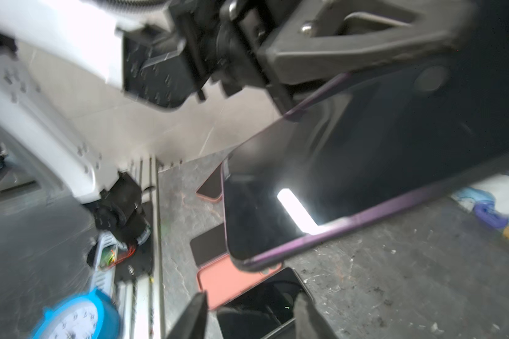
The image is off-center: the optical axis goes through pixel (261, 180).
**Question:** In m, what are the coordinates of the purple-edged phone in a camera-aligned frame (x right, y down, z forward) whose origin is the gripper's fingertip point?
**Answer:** (0.060, -0.070, -0.013)

